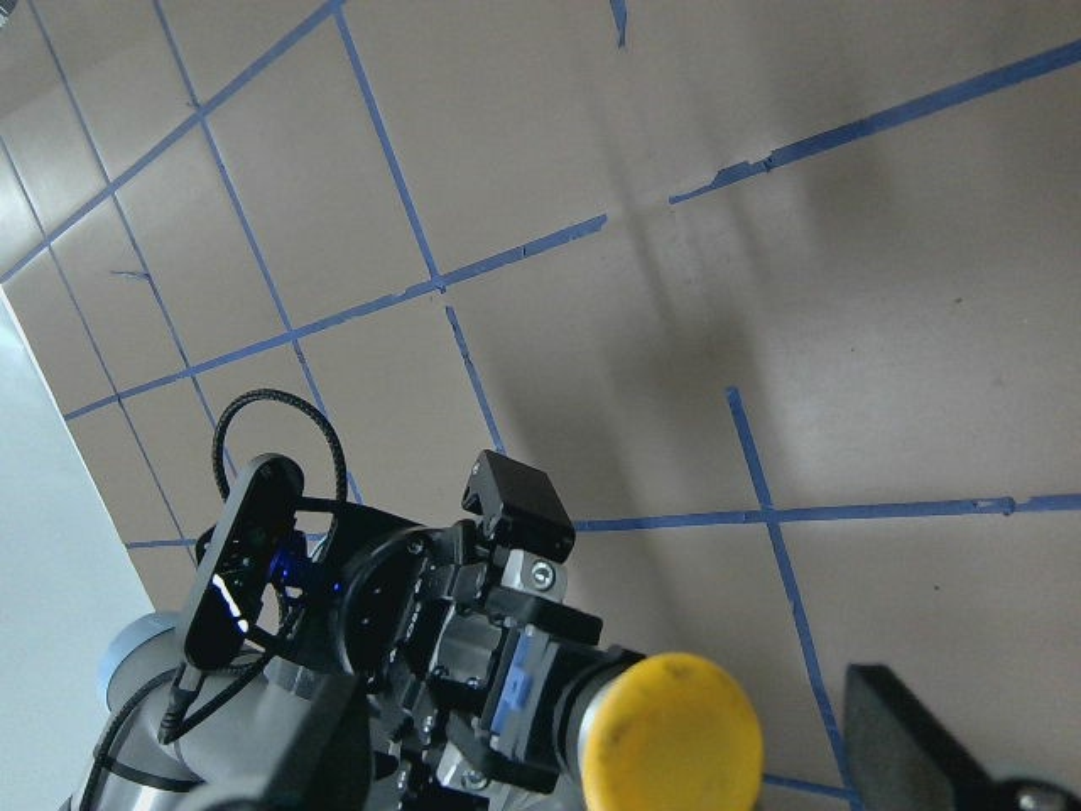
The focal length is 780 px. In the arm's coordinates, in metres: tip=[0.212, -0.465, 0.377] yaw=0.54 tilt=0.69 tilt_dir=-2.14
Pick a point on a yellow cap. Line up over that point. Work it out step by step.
Yellow cap: at (673, 744)
Going straight down, the gripper lands at: (619, 676)
Gap right in the image ≈ 0.014 m
Gap up in the image ≈ -0.010 m
Image right, in the arm's axes = (cos(yaw), sin(yaw)) = (cos(0.54), sin(0.54)) = (0.858, 0.514)
Image up, in the arm's axes = (-sin(yaw), cos(yaw)) = (-0.514, 0.858)
Move = gap right * image right + gap up * image up = 0.014 * (0.858, 0.514) + (-0.010) * (-0.514, 0.858) = (0.017, -0.001) m
New position = tip + move = (0.212, -0.465) + (0.017, -0.001) = (0.229, -0.466) m
Length of the move = sqrt(0.017^2 + (-0.001)^2) = 0.017 m
Lined up to begin with (within 0.02 m)? 0.017 < 0.02, so yes
